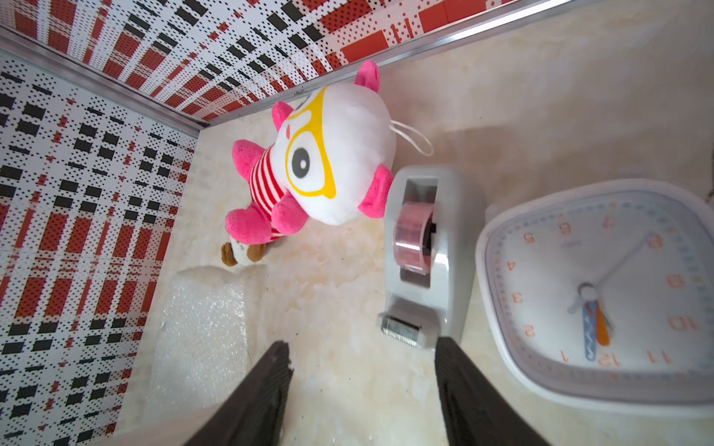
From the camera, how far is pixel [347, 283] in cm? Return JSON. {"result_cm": 24.6}
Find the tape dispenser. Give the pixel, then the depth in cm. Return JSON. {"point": [456, 216], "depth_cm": 15.4}
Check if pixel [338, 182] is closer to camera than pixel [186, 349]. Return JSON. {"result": true}
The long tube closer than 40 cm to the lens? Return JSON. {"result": null}
